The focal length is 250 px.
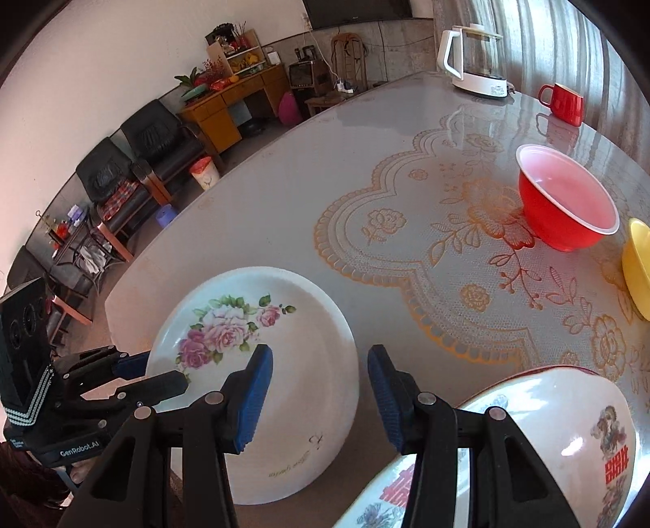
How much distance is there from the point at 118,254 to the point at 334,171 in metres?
2.57

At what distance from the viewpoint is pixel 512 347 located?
119 mm

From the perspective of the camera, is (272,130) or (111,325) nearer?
(111,325)

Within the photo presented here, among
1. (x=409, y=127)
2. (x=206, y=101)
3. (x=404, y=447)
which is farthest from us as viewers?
(x=206, y=101)

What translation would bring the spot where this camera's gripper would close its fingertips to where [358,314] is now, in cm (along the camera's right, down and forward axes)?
(2.5, -1.6, 3.2)

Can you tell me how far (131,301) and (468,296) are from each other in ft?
1.11

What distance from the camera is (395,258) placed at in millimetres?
177

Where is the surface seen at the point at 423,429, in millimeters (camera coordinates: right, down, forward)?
(33, 46, 65)

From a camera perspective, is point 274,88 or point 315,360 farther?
point 274,88

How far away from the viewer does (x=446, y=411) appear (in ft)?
0.22

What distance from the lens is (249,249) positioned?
8.75 inches

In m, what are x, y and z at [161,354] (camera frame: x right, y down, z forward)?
(-0.118, 0.053, 0.154)

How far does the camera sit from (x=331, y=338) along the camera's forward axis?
13.2 centimetres

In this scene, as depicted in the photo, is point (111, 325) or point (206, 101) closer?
point (111, 325)

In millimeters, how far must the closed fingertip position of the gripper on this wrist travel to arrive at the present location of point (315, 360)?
14

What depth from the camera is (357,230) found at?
0.658ft

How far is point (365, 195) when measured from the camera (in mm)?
222

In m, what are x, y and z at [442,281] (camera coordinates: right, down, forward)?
(0.085, -0.002, 0.158)

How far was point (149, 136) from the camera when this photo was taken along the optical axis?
1.70 meters

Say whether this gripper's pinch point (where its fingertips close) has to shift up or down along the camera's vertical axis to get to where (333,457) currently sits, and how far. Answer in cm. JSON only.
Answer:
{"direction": "down", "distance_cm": 4.3}

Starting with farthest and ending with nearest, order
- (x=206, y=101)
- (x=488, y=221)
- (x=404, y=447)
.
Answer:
(x=206, y=101), (x=488, y=221), (x=404, y=447)

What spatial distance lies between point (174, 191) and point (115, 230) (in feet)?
2.27

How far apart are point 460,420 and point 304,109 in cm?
267.7

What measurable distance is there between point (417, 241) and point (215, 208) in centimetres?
23.7

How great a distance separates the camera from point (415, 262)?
0.17 meters

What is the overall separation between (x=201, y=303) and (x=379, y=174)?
0.21 meters

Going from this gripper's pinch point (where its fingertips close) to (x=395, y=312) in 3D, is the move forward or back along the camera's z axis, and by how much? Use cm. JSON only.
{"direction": "forward", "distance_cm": 2.7}
